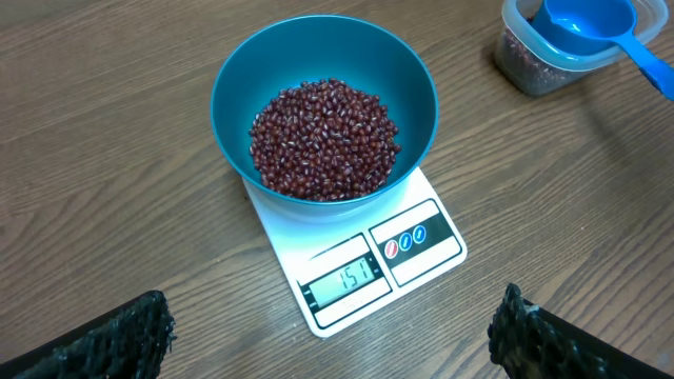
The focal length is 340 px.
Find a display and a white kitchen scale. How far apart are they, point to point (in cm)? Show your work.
Display: at (354, 275), depth: about 28.7 cm
White kitchen scale: at (361, 256), depth: about 29.2 cm
Gap in the image plane: about 1.6 cm
Depth gap = 29.2 - 28.7 = 0.5 cm
Distance = sqrt(gap in the image plane^2 + depth gap^2) = sqrt(1.6^2 + 0.5^2) = 1.7 cm
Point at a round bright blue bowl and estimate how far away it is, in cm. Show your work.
Position in the image: (321, 46)
Edges: (251, 37), (398, 183)
Size in the image = sqrt((398 - 251)^2 + (183 - 37)^2) = 207 px
Real size: about 16.6 cm
Depth = focal length * real size / size in the image = 340 * 16.6 / 207 = 27.3 cm
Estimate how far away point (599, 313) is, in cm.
30.0
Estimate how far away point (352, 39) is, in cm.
29.3
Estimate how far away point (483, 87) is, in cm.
39.1
